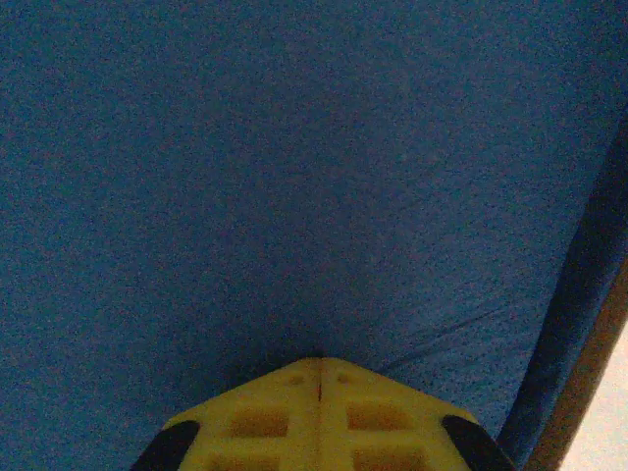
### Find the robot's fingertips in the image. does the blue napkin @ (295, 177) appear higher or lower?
higher

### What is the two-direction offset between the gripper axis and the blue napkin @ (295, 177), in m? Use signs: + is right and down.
-0.006, -0.048

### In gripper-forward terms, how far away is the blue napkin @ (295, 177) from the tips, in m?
0.010

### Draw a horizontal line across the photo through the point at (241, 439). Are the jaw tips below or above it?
above

